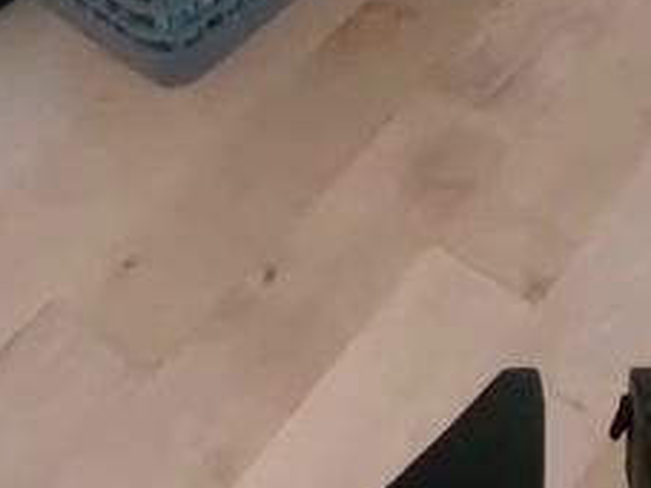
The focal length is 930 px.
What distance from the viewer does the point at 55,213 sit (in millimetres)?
367

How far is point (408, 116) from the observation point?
0.384m

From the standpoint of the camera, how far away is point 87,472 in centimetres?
31.8

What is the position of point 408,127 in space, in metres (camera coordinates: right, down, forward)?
(0.035, -0.047, 0.382)

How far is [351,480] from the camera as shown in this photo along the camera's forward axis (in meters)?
0.311

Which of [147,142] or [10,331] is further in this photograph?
[147,142]

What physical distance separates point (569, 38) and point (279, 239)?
160 millimetres

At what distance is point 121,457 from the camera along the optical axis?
0.319 metres

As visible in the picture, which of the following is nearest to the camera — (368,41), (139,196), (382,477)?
(382,477)

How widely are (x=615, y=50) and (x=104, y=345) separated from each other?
9.60 inches

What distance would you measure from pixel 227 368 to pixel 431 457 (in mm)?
258

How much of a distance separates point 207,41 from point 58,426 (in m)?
0.158

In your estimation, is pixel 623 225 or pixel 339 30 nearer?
pixel 623 225

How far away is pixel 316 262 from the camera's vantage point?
352mm

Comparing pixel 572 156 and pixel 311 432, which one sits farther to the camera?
pixel 572 156

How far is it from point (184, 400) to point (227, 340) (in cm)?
2.6

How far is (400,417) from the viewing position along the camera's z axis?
32.1 cm

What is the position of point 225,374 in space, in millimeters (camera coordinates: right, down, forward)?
(-33, 45, 332)

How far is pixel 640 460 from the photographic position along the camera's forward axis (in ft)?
0.297

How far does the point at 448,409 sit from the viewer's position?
0.321 m

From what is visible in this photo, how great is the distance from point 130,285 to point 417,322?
0.103m

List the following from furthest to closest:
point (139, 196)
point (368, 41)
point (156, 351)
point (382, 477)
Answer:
point (368, 41)
point (139, 196)
point (156, 351)
point (382, 477)

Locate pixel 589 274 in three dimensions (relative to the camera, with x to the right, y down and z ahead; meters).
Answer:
(0.101, 0.012, 0.345)
